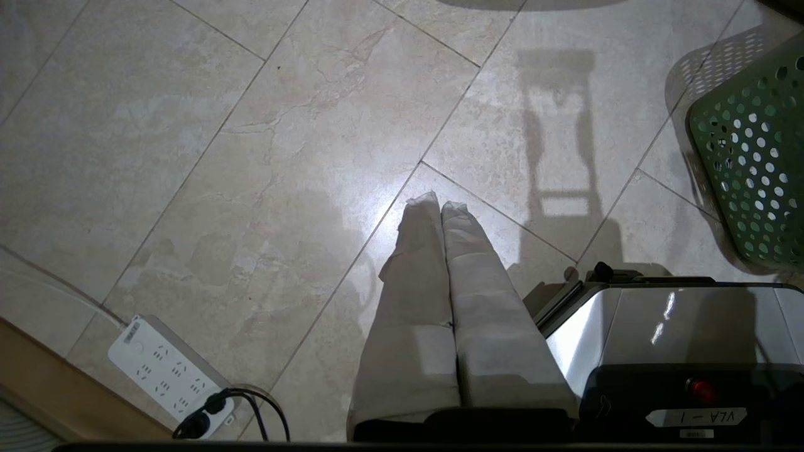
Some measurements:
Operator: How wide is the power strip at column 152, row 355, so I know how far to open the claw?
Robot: The power strip at column 152, row 355 has a width of 10 centimetres.
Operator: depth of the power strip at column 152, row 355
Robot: The range from the camera to the power strip at column 152, row 355 is 68 centimetres.
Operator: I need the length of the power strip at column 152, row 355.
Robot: The maximum extent of the power strip at column 152, row 355 is roughly 18 centimetres.
